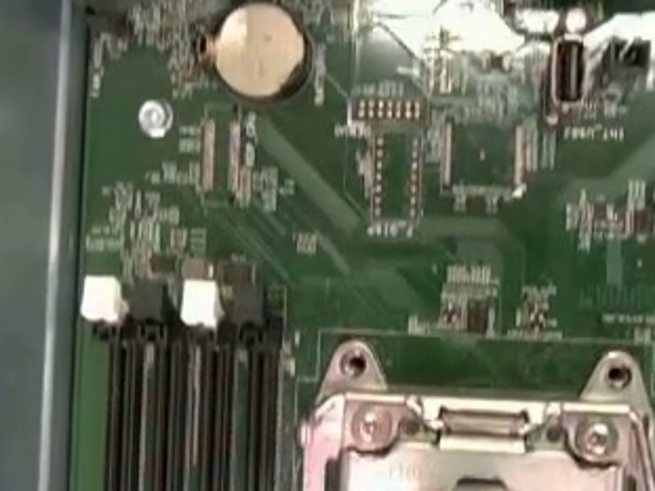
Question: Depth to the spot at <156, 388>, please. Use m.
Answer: 0.183 metres

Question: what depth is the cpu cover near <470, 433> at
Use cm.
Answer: 16.9 centimetres

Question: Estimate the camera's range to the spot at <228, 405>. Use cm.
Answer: 18.0 centimetres

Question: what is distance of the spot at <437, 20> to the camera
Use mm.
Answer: 181 millimetres

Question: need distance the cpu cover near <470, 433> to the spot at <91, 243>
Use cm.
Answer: 9.3 centimetres

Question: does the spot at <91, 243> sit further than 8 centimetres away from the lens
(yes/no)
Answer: Yes

